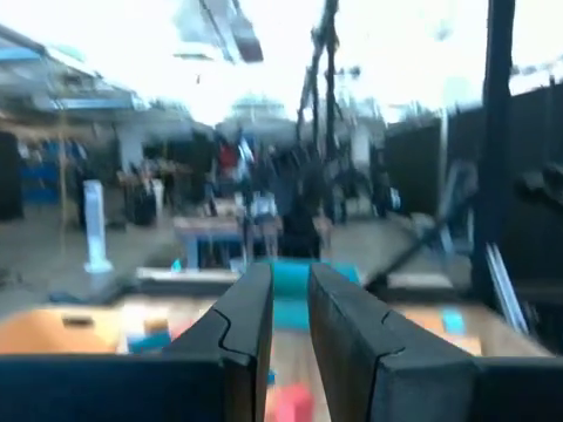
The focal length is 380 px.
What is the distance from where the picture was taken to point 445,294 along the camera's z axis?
76.8cm

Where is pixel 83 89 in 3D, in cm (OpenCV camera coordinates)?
(-262.2, -160.9, 487.1)

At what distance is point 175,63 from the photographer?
481.0cm

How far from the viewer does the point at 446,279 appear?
85.9 centimetres

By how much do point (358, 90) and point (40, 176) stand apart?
4.186m

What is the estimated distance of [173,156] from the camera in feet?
16.821

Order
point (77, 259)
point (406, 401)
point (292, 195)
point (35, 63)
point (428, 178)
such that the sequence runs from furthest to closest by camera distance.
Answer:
point (35, 63) > point (77, 259) > point (428, 178) > point (292, 195) > point (406, 401)

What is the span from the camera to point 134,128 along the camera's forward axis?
5046 millimetres

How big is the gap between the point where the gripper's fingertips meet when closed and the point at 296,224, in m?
0.625

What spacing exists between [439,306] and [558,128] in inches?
89.40

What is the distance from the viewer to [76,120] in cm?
490.3

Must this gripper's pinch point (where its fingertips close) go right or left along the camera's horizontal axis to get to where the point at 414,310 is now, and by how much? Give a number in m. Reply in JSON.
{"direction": "right", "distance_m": 0.247}

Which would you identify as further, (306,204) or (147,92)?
(147,92)

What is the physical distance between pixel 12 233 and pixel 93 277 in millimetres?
2397

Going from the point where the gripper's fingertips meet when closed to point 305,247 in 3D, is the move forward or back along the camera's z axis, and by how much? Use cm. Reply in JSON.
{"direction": "forward", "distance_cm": 63.5}

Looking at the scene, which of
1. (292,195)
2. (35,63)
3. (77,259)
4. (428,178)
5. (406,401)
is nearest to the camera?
(406,401)

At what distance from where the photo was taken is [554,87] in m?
2.464

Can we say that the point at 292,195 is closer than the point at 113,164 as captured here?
Yes

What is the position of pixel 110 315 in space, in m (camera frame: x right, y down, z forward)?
(-0.229, 0.140, 0.492)

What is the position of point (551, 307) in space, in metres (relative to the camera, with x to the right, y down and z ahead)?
(0.509, 0.183, 0.743)

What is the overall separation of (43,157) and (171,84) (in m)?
1.982

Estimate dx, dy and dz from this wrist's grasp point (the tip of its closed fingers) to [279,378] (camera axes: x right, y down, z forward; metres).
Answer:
(-0.006, 0.197, 0.382)

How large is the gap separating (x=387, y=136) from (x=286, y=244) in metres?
3.542

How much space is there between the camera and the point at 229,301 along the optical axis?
0.254 ft

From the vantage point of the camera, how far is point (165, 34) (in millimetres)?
4758

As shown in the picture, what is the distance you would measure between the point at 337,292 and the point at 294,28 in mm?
4772

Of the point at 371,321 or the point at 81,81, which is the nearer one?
the point at 371,321
